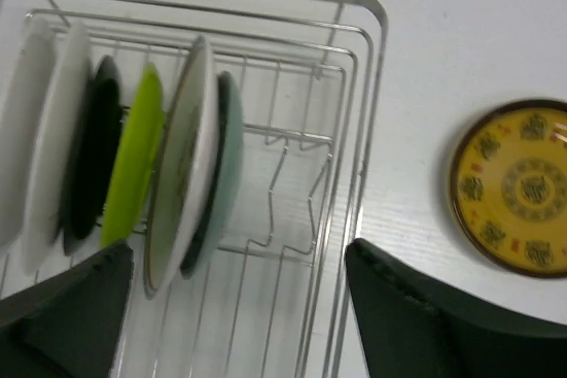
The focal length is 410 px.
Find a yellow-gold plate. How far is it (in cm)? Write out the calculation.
Position in the image: (516, 186)
Edge pixels: (507, 105), (507, 267)
Size in pixels = 267 - 105 = 162 px
Physical size ≈ 13.7 cm
Depth = focal length · physical size / size in pixels = 410 · 13.7 / 162 = 34.7 cm
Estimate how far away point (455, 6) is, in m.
0.369
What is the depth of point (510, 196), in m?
0.342
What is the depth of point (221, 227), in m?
0.251
